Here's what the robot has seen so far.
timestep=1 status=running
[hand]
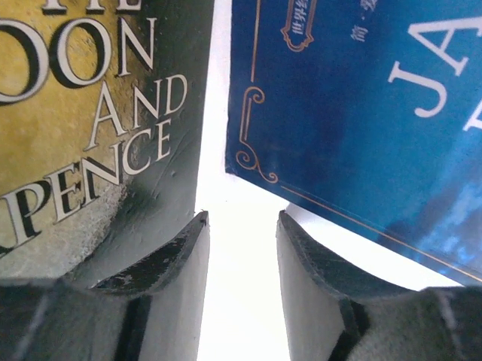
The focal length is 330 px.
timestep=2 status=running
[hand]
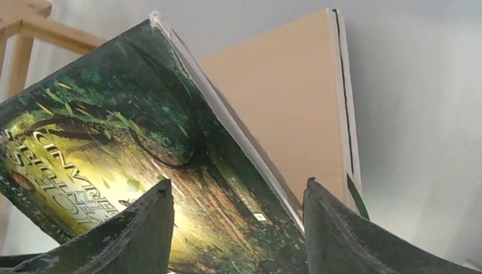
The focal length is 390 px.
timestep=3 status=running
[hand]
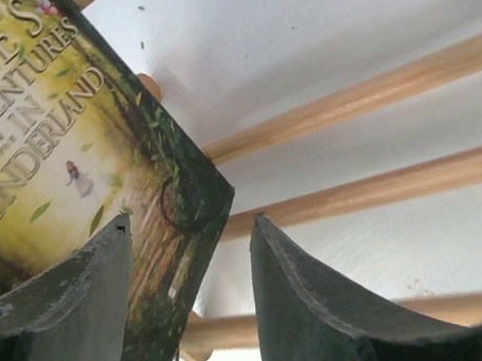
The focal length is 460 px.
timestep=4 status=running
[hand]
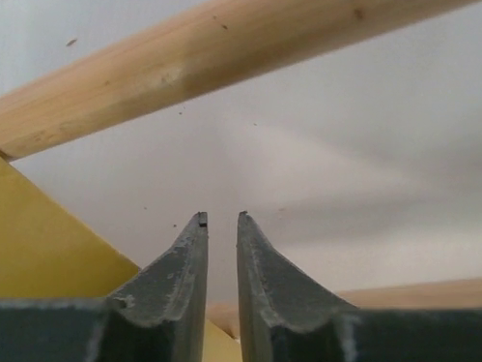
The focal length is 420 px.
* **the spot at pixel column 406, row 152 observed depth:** 17.5cm.
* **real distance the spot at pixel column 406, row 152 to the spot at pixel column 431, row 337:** 15.4cm.
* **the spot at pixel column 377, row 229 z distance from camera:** 18.3cm.
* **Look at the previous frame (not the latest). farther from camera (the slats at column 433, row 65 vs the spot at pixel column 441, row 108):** The spot at pixel column 441, row 108.
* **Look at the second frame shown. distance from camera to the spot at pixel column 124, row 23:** 32.6cm.
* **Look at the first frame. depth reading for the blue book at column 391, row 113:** 7.8cm.
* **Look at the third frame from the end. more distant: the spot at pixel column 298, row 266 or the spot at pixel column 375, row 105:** The spot at pixel column 375, row 105.
